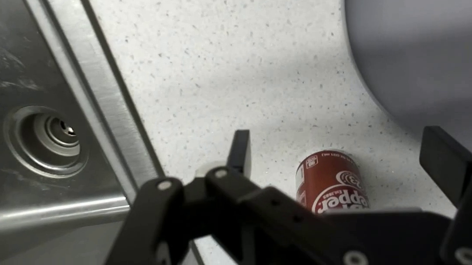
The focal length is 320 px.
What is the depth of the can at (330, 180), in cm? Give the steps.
True span: about 5.1 cm
Edge pixels: (296, 184), (360, 177)
Span in pixels = sqrt((360 - 296)^2 + (184 - 177)^2) = 64 px
Distance from the camera = focal length * true span / span in pixels = 320 * 5.1 / 64 = 25.5 cm
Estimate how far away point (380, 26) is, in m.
0.232
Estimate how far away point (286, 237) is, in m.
0.080
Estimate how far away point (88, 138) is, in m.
0.450
